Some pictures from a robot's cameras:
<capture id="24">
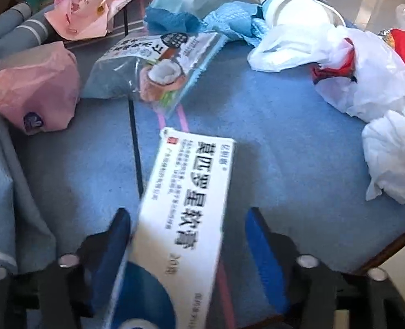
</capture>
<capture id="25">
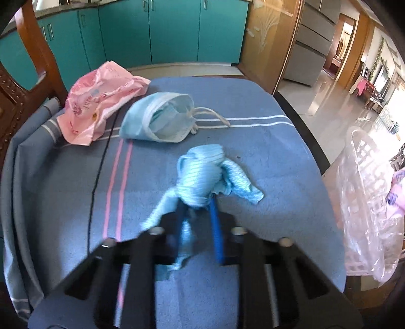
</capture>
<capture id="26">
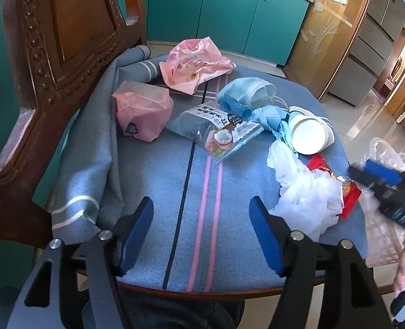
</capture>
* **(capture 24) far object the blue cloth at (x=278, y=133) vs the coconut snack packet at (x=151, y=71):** The blue cloth
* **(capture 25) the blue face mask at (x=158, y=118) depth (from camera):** 14.3 cm
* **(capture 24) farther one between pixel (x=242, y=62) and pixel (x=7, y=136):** Pixel (x=242, y=62)
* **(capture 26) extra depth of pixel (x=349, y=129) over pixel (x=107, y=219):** 104.5 cm
